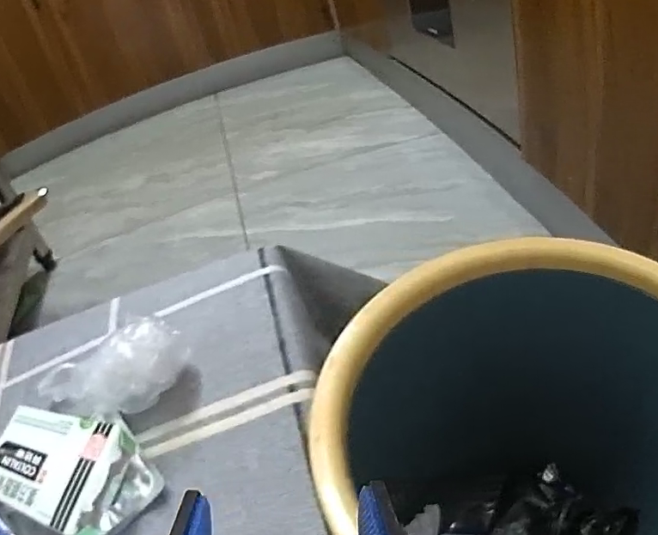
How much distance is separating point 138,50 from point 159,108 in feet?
0.708

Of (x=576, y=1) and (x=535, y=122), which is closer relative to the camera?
(x=576, y=1)

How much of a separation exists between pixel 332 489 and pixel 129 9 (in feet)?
5.311

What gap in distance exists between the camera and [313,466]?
23.2 cm

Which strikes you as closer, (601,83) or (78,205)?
(601,83)

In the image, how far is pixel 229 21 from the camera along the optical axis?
60.00 inches

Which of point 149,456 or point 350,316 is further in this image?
point 350,316

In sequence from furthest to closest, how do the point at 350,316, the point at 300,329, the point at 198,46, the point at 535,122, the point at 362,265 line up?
the point at 198,46
the point at 362,265
the point at 535,122
the point at 350,316
the point at 300,329

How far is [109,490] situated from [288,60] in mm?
1606

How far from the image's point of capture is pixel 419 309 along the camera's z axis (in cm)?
31.9

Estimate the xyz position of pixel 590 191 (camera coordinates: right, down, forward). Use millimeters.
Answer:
(318, -105, 589)

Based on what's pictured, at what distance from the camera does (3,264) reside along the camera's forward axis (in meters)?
0.824

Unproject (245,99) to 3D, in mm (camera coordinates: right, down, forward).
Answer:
(-239, -513, 1524)

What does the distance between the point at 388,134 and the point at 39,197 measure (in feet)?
2.340

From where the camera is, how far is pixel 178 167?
1231mm

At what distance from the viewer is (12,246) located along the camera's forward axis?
872 mm

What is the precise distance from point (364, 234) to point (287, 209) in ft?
0.583

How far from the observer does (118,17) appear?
4.657ft

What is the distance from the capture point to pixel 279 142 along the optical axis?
1204 mm

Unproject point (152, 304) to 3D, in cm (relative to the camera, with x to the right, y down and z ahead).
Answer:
(-14.5, 2.8, 41.8)

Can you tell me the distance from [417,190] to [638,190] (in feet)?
1.512

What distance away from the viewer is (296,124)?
1272 mm

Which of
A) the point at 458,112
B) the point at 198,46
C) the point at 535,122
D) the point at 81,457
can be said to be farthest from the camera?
the point at 198,46
